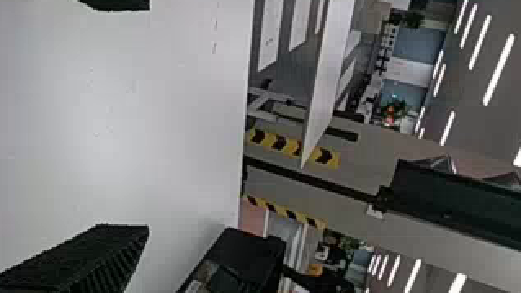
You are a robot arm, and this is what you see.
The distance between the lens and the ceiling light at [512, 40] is 571.5 centimetres.
